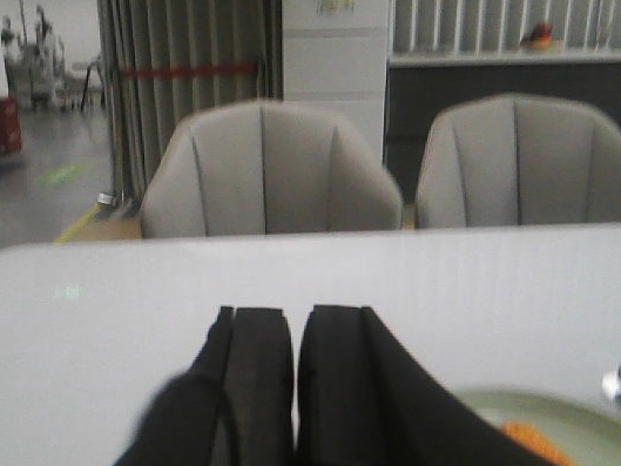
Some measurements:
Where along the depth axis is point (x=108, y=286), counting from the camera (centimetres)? It's about 71.4 cm away.
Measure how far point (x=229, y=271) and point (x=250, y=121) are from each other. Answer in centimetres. Around 50.0 cm.
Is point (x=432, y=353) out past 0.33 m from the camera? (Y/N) Y.
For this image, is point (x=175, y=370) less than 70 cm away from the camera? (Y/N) Y.
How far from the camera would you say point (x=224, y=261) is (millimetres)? Its depth is about 801 mm.
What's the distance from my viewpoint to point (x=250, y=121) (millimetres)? Roughly 1177 mm from the viewpoint.
